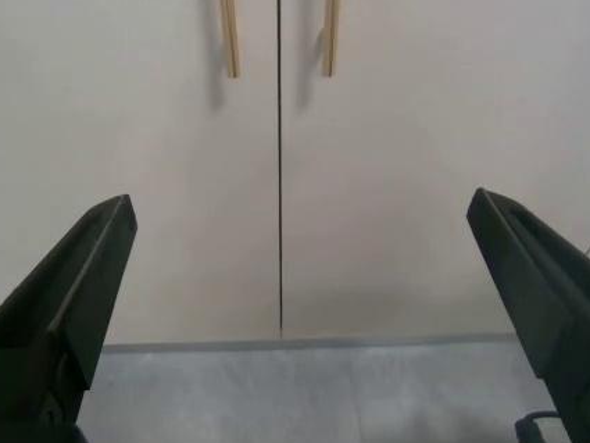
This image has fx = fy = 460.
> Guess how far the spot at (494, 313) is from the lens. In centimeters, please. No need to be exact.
I'd say 61 centimeters.
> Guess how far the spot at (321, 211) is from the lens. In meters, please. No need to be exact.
It's roughly 0.46 meters from the lens.
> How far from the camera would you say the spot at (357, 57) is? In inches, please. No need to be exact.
Looks like 14 inches.
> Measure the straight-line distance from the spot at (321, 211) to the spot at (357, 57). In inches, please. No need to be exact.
About 6 inches.
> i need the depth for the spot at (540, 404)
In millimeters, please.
That's 694 millimeters.
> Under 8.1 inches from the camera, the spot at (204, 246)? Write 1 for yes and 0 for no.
0
